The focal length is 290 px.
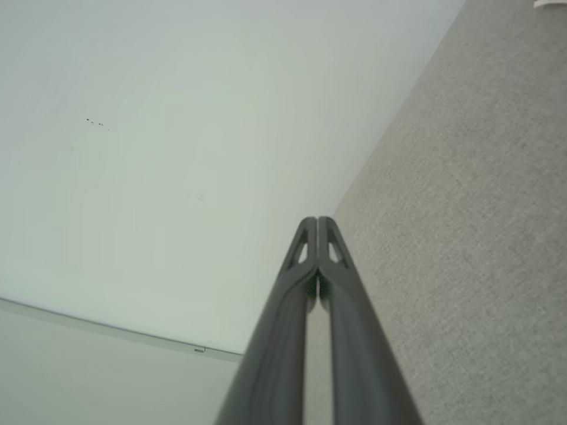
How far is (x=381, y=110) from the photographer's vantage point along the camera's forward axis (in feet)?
1.890

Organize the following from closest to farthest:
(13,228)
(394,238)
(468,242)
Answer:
(468,242), (394,238), (13,228)

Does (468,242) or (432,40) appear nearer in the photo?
(468,242)

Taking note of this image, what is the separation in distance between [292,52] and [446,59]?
1.031 feet

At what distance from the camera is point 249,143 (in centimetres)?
64.5

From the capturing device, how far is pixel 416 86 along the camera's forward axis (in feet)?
1.168

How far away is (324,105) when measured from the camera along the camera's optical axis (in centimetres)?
58.4

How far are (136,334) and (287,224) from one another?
77.7cm

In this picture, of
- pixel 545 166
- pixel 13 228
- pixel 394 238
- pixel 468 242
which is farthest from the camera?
pixel 13 228

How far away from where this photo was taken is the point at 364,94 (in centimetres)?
56.4

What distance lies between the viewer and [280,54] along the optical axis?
0.540m

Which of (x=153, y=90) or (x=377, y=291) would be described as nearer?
(x=377, y=291)

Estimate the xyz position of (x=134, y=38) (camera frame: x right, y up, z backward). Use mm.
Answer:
(-276, 325, -551)

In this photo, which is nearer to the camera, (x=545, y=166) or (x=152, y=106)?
(x=545, y=166)

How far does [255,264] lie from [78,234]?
487mm

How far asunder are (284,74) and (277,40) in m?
0.058

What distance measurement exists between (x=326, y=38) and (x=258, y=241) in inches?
20.22

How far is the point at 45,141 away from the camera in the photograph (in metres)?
0.686

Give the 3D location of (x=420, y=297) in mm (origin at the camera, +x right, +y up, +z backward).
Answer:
(106, -66, -213)

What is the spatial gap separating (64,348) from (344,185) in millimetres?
1005

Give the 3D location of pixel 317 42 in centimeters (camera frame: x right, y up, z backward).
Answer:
(6.2, 31.6, -52.3)

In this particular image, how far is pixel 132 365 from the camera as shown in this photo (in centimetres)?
104.9

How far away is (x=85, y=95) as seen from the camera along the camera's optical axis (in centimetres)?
62.1
